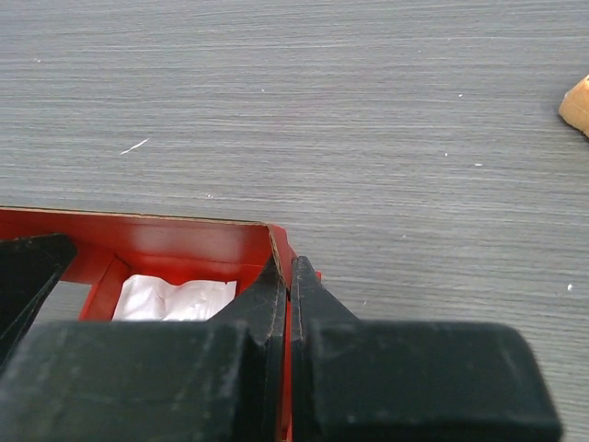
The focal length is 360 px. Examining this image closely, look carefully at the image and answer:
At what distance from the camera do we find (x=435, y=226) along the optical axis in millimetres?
223

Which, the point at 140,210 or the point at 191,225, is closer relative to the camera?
the point at 191,225

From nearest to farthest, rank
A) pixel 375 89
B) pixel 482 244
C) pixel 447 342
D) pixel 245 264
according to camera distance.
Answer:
pixel 447 342 < pixel 245 264 < pixel 482 244 < pixel 375 89

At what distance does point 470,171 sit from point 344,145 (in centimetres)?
8.7

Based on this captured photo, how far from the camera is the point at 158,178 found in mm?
267

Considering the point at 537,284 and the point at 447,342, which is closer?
the point at 447,342

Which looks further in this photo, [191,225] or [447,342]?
[191,225]

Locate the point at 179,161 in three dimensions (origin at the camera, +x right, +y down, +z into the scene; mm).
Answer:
(-88, -45, 272)

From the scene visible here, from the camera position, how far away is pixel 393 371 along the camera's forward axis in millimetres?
32

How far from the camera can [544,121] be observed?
0.250m

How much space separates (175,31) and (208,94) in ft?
0.330

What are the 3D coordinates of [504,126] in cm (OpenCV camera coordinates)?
(14.7, -6.6, 25.1)

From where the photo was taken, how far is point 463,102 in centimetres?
26.5

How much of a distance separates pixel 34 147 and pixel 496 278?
14.11 inches

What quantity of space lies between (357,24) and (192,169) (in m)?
0.198

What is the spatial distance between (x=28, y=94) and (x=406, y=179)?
0.345m

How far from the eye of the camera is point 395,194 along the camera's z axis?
0.777ft

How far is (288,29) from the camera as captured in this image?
0.329 m

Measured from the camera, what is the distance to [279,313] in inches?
3.47

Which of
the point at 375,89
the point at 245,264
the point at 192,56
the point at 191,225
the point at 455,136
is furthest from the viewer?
the point at 192,56

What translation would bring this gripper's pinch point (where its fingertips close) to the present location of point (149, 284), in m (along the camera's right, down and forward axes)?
(-0.081, 0.019, 0.057)

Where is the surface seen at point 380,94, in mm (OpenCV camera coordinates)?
(66, -98, 279)

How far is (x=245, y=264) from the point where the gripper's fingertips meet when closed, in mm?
49

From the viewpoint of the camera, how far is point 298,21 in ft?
1.089

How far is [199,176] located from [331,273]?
121 millimetres

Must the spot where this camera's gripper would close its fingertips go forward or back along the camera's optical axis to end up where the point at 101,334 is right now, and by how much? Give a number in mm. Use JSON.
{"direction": "back", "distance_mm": 115}

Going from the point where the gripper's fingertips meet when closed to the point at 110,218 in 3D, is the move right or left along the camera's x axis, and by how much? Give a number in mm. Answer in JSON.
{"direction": "left", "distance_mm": 71}
